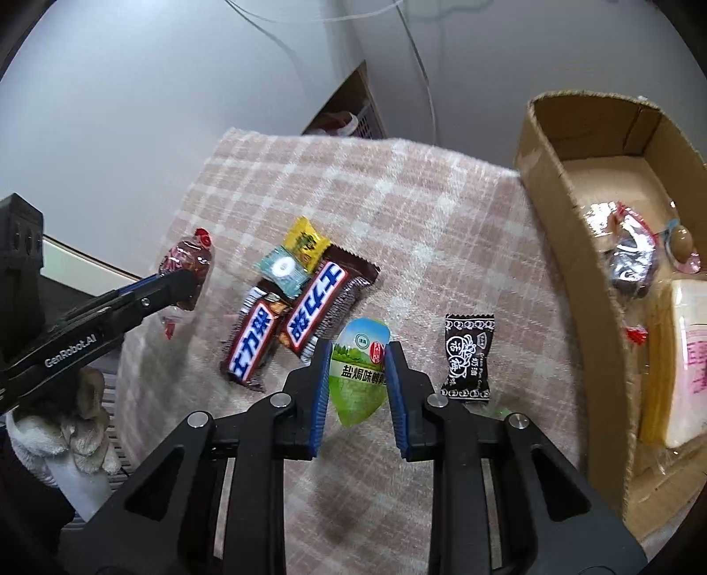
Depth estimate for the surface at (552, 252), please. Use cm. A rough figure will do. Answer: 14 cm
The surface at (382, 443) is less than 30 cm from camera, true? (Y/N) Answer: Y
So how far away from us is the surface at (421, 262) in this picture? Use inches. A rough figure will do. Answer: 7 in
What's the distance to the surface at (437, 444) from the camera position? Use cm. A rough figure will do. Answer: 6 cm
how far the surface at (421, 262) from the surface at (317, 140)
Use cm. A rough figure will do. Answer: 16 cm
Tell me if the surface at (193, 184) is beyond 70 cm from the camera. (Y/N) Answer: N
